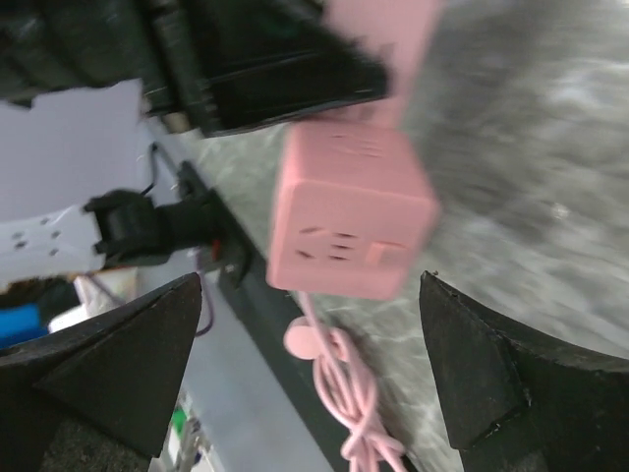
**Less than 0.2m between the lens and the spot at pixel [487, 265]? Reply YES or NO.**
NO

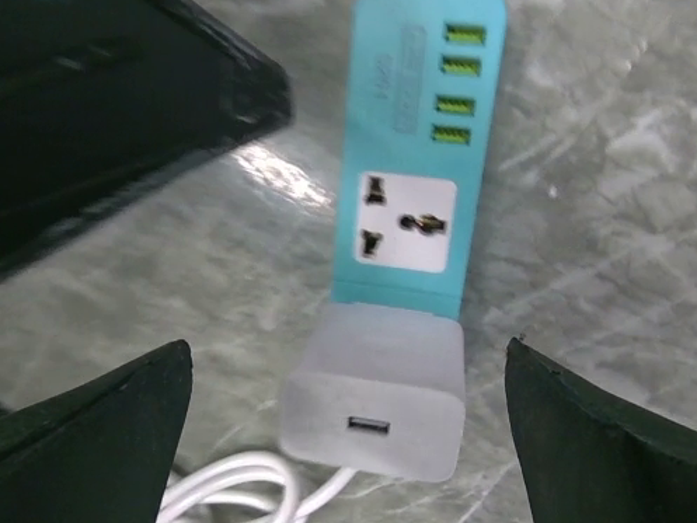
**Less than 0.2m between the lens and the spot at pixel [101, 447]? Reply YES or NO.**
YES

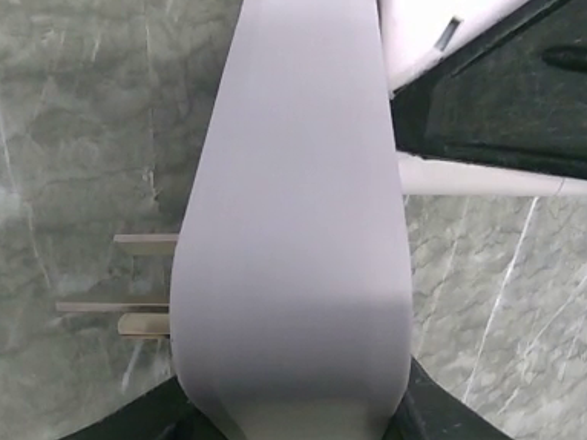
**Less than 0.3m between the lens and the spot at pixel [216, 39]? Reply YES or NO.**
YES

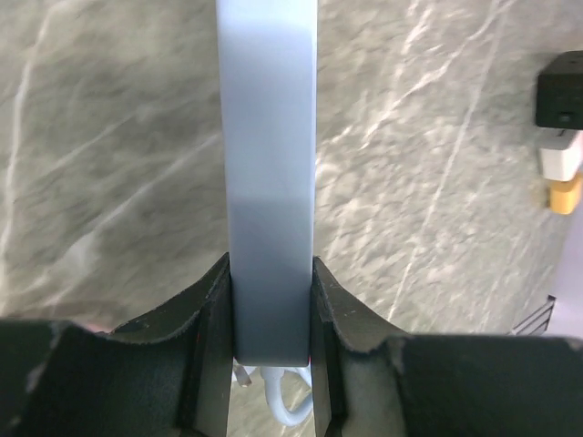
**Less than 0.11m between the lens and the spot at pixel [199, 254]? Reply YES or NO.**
NO

